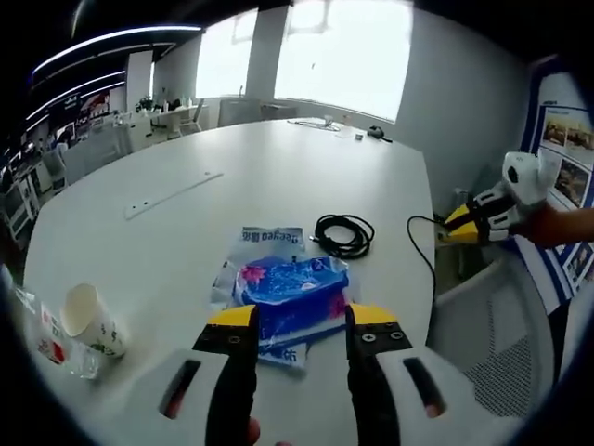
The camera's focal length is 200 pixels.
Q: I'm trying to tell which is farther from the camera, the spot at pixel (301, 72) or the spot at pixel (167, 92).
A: The spot at pixel (167, 92) is more distant.
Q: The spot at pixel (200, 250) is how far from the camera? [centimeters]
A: Somewhere near 28 cm.
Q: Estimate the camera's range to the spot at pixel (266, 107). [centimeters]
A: Somewhere near 203 cm.
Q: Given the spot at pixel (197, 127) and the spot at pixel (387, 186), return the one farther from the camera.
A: That's the spot at pixel (197, 127).
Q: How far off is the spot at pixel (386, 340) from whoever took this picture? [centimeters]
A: The depth is 7 cm.
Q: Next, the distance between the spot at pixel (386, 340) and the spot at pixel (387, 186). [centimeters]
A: Approximately 61 cm.
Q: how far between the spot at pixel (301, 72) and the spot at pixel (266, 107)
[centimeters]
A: Best guess: 82 cm.
